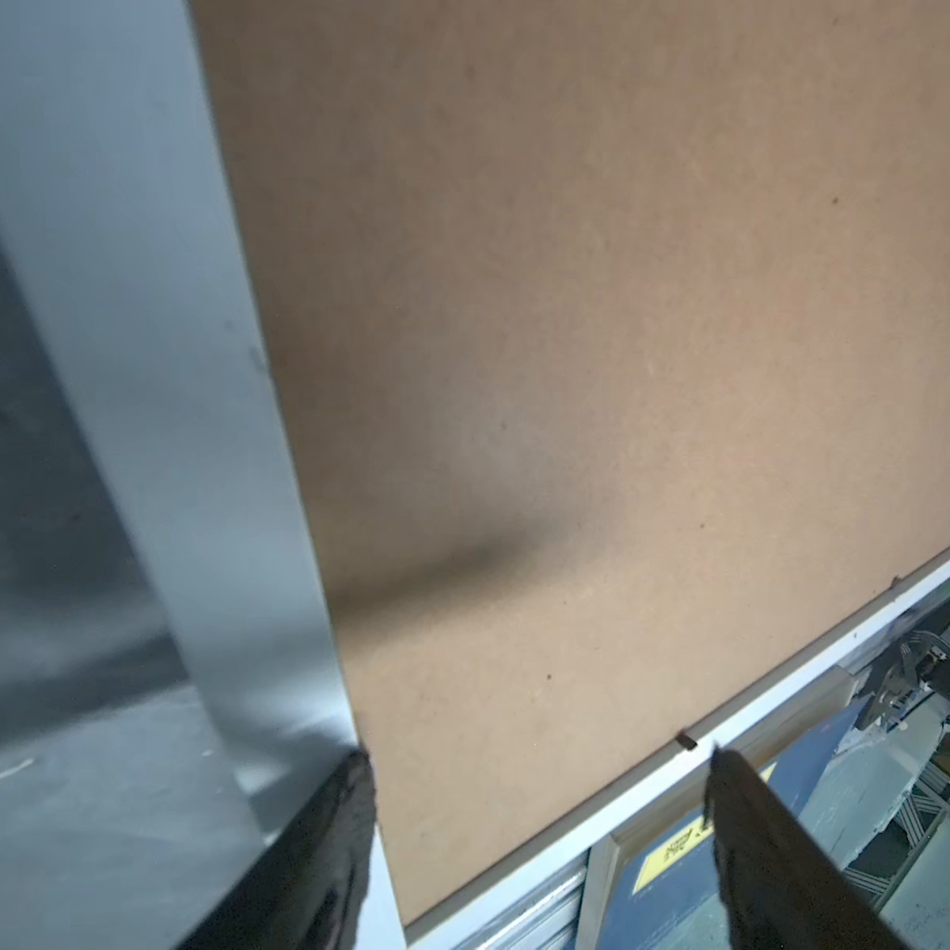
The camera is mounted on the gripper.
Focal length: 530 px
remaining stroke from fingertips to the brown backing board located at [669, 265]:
4 cm
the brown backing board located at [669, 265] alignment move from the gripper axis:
Right by 2 cm, then up by 8 cm
